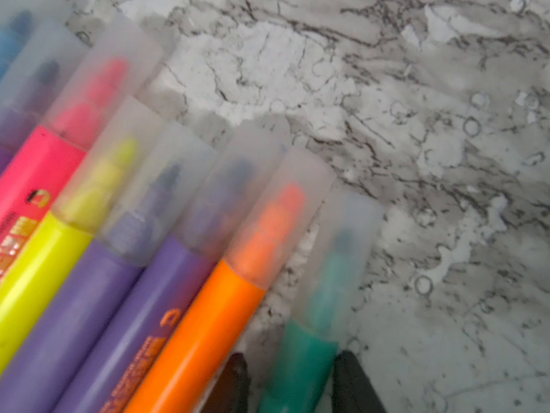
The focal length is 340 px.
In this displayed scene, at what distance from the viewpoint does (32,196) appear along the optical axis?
9.4cm

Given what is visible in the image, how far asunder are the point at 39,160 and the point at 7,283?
3.0 cm

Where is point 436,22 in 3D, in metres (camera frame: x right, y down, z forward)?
(0.051, -0.054, 0.101)

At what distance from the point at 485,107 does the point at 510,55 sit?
0.058 feet

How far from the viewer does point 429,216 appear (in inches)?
3.92

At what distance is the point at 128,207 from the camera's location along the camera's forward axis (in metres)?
0.094

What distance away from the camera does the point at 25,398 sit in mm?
89

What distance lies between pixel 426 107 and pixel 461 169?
0.067 feet

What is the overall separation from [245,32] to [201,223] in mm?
56

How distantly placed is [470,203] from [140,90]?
105 millimetres

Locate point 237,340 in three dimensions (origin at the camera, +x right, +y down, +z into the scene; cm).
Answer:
(-1.0, 3.4, 9.8)

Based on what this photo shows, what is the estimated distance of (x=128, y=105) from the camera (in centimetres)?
9.9

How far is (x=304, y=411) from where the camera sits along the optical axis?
9.5 centimetres

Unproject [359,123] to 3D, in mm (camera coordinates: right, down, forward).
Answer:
(26, -24, 101)

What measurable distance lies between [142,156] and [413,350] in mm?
93

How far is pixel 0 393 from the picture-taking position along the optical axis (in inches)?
3.51

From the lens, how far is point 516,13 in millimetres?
99

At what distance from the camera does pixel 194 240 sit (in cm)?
9.5
